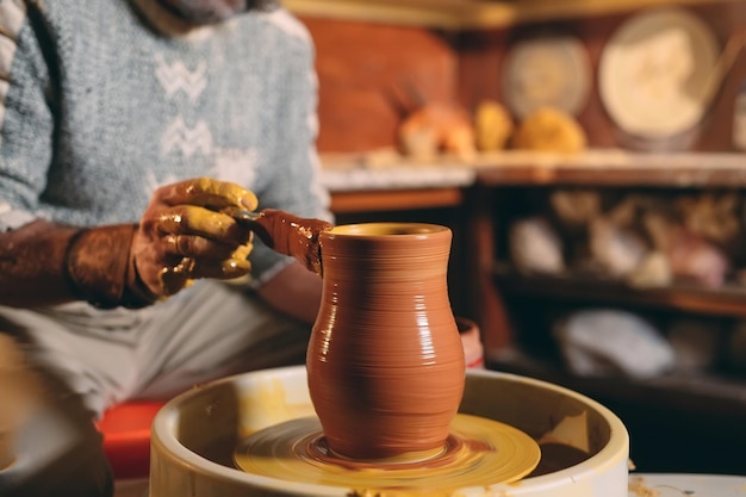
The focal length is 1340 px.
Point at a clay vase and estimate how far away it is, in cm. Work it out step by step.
Location: (385, 342)
Edges: (385, 223), (385, 457)
Size in pixels = 457 - 223 = 234 px
Actual size ≈ 21.3 cm
Distance = focal length · actual size / size in pixels = 1340 · 21.3 / 234 = 122.0 cm
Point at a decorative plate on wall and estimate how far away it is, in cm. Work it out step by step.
Location: (658, 73)
Edges: (634, 135), (682, 8)
Size in pixels = √((682 - 634)² + (135 - 8)²) = 136 px
Actual size ≈ 31.4 cm
Distance = focal length · actual size / size in pixels = 1340 · 31.4 / 136 = 309.4 cm
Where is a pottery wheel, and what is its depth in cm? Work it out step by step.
Location: (434, 471)
Edges: (234, 457), (539, 457)
Size in pixels = 539 - 234 = 305 px
Actual size ≈ 28.7 cm
Distance = focal length · actual size / size in pixels = 1340 · 28.7 / 305 = 126.1 cm
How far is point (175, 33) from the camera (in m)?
1.699
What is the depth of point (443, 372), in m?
1.224
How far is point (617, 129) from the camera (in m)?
3.219
